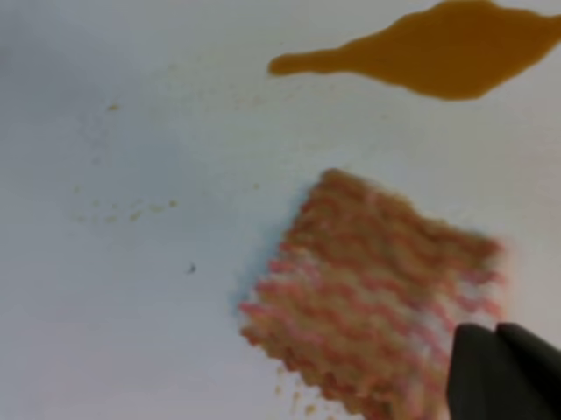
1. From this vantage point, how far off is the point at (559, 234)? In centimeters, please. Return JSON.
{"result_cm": 23.7}
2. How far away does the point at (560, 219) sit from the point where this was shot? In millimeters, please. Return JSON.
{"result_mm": 239}
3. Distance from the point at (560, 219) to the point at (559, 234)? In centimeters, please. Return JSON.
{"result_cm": 0.7}
